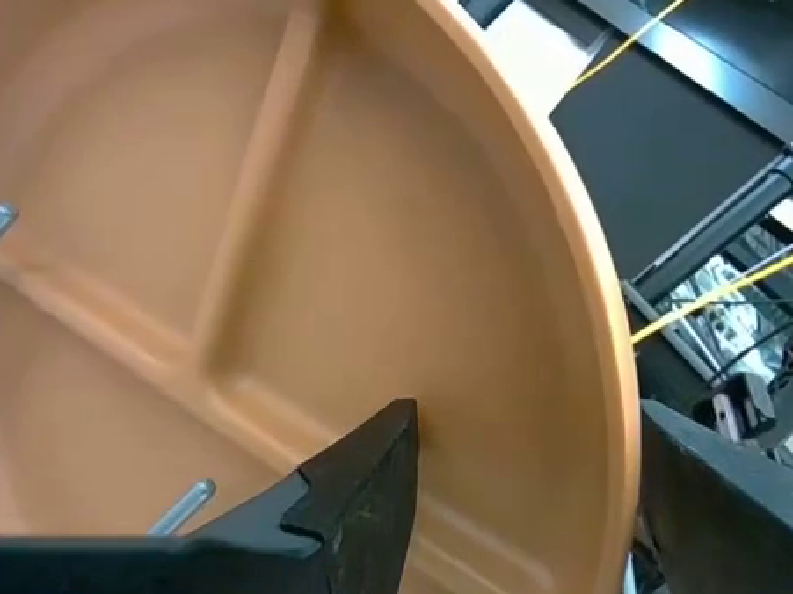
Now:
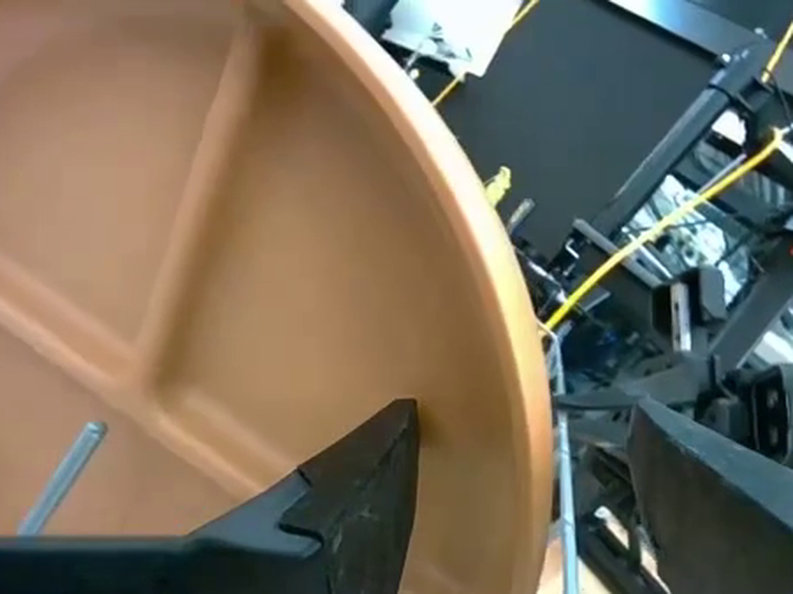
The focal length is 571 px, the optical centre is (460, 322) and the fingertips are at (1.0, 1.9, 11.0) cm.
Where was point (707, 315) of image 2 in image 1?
[758, 418]
